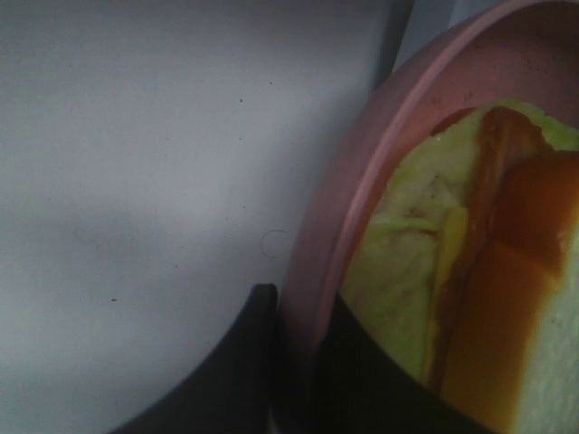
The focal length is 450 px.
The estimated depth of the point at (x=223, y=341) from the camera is 0.087 meters.
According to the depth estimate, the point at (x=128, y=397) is 0.196 meters from the camera.
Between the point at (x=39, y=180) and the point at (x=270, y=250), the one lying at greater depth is the point at (x=270, y=250).
